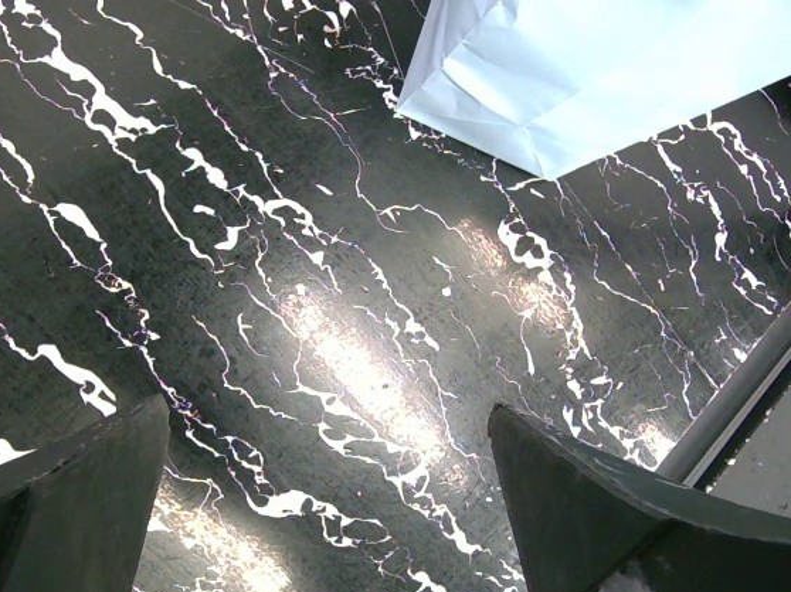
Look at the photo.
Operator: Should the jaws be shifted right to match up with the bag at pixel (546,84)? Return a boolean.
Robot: True
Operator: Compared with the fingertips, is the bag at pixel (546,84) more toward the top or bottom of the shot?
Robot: Top.
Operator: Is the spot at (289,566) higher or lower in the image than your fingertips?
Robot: Lower.
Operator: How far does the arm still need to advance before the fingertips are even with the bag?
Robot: 7.1 inches.
